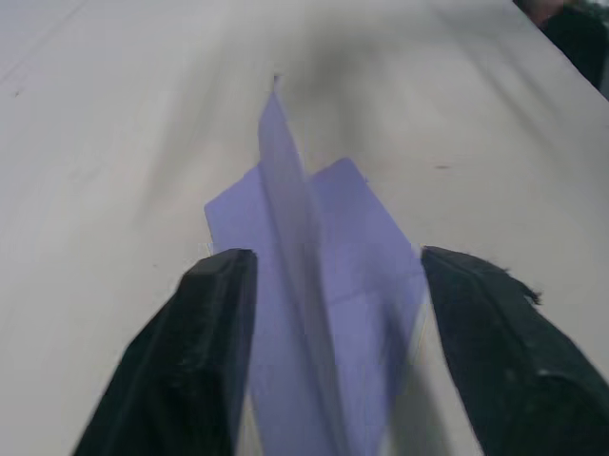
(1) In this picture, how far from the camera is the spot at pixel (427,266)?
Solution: 9.3 centimetres
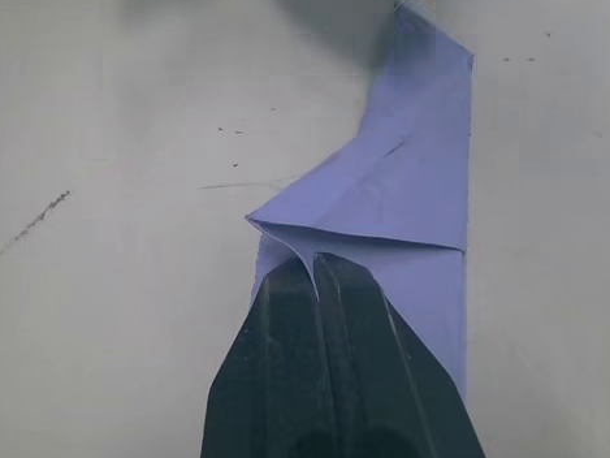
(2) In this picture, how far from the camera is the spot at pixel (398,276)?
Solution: 11.0 centimetres
